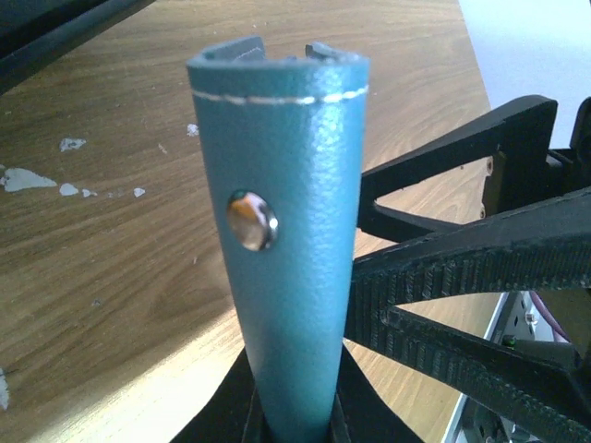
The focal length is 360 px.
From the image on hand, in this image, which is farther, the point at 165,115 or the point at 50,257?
the point at 165,115

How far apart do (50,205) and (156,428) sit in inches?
3.34

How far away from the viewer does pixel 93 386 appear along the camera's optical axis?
0.380ft

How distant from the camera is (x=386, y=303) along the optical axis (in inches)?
3.06

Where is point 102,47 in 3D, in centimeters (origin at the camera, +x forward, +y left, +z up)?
(13.4, 7.2, 6.6)

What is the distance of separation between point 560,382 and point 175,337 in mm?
119

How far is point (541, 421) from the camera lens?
0.07 meters

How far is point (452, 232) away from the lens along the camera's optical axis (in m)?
0.08

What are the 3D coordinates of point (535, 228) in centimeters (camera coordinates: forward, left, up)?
(6.5, -4.4, -0.1)

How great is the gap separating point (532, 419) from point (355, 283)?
46 mm

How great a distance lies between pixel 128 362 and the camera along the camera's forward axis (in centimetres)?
12.4

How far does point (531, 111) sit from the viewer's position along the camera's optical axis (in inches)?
4.45

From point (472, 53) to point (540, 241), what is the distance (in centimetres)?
49.0

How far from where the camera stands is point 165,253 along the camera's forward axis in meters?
0.14

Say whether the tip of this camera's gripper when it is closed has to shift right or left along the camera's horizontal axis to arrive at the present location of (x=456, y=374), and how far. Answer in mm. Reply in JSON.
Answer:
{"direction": "right", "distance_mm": 35}

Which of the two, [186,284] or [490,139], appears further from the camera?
[186,284]

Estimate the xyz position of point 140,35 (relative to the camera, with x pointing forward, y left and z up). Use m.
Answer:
(0.145, 0.062, 0.077)

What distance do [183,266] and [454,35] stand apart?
1.414 feet

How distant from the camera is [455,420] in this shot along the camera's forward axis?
28.1cm

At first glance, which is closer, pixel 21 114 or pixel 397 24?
pixel 21 114

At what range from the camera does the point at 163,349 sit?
13.3 centimetres

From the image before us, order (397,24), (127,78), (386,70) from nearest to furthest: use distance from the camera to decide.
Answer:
(127,78), (386,70), (397,24)

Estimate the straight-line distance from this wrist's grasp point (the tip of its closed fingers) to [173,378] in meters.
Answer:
0.06

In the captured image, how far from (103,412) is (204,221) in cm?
7.7

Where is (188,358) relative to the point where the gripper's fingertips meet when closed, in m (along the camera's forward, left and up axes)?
(0.044, 0.041, -0.017)

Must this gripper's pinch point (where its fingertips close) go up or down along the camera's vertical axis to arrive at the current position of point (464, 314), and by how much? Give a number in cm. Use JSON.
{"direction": "down", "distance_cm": 4.5}

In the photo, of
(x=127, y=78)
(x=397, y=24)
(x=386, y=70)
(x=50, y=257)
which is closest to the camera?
(x=50, y=257)
